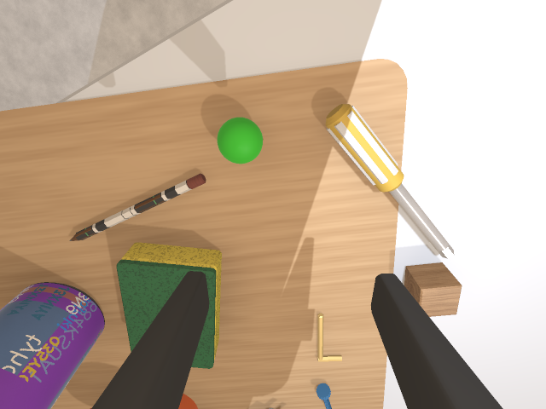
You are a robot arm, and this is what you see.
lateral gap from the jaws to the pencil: 0.10 meters to the left
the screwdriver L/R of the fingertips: Right
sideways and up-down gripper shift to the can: 0.17 meters to the left; 0.10 meters down
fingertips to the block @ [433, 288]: 0.15 meters
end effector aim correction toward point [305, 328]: 0.02 meters to the right; 0.14 meters down
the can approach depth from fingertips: 0.06 meters
